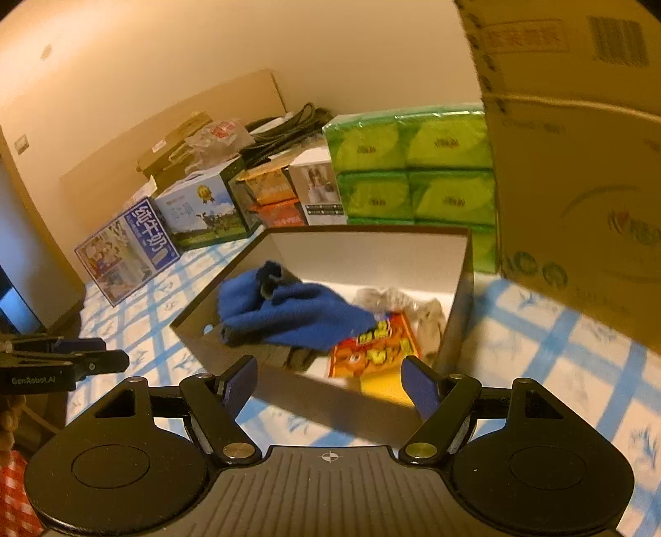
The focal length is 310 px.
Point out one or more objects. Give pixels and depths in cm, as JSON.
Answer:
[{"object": "towel", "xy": [289, 315], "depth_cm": 40.1}]

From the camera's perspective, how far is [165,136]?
1343mm

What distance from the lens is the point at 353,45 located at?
1011mm

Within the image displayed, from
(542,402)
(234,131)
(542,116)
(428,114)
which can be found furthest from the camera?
(234,131)

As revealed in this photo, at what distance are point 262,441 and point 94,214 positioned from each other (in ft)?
5.159

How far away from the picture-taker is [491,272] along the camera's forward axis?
435mm

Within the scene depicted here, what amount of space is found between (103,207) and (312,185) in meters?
1.349

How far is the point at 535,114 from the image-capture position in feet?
0.803

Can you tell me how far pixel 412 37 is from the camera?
31.63 inches

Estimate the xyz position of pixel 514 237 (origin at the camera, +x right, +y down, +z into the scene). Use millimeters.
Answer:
(249, -45, 369)

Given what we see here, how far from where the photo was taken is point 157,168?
1242 millimetres

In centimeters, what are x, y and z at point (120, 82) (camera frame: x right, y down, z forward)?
(-111.2, -101.3, 115.3)

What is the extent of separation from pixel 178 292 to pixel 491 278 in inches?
27.04

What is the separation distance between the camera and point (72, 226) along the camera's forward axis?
4.079ft

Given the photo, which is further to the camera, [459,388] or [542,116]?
[542,116]

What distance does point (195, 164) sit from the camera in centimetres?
116.1

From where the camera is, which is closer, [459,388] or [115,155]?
[459,388]

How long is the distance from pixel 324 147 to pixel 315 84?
988mm
